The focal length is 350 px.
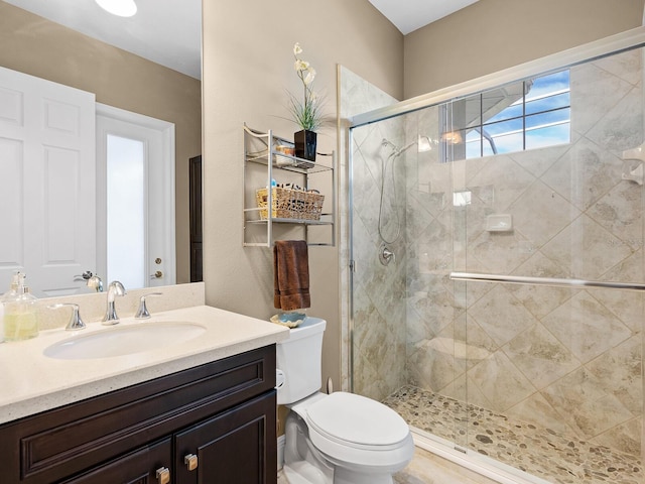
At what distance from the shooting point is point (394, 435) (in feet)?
4.35

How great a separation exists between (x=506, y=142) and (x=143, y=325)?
85.3 inches

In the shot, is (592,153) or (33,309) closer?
(33,309)

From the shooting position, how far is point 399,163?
2.34 metres

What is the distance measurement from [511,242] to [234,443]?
1850mm

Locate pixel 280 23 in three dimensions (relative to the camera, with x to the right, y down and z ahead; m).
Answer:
(-0.22, -1.15, 1.83)

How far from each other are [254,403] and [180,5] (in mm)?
1550

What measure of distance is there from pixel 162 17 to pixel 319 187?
1077 millimetres

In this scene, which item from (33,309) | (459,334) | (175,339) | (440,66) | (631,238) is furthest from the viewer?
(440,66)

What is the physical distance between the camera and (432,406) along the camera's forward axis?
2.29m

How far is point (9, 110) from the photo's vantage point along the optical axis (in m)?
1.04

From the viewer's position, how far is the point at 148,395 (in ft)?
2.73

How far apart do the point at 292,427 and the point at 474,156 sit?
6.01 ft

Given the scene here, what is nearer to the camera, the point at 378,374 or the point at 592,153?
the point at 592,153

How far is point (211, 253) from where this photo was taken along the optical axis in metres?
1.53

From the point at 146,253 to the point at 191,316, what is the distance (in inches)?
11.9

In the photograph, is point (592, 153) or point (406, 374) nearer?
point (592, 153)

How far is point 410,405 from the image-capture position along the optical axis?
233cm

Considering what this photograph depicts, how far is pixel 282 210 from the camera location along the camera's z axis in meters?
1.58

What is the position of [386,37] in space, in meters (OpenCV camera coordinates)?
(0.49, -1.55, 2.64)

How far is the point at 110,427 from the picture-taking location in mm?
774

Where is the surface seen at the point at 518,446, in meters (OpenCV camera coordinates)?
(1.08, 1.13, 1.93)

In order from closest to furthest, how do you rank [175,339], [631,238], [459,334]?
[175,339]
[631,238]
[459,334]
